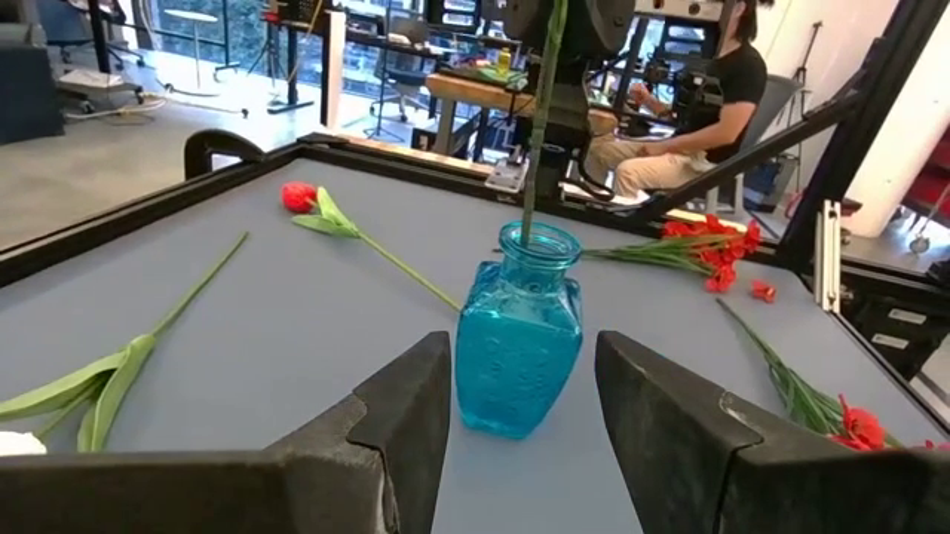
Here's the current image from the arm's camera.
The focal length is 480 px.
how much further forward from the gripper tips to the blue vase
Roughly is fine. 13 cm
